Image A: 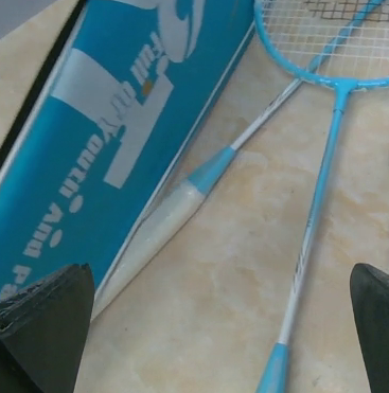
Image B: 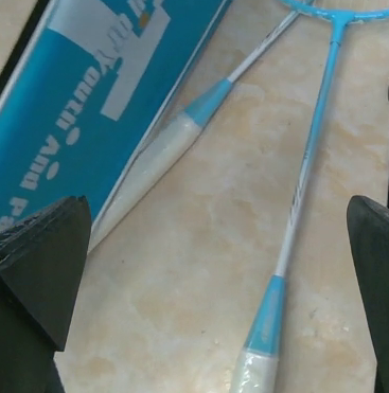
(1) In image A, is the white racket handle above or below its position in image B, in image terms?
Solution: below
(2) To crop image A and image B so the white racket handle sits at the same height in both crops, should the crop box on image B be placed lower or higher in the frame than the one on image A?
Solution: higher
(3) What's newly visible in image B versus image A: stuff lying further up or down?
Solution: down
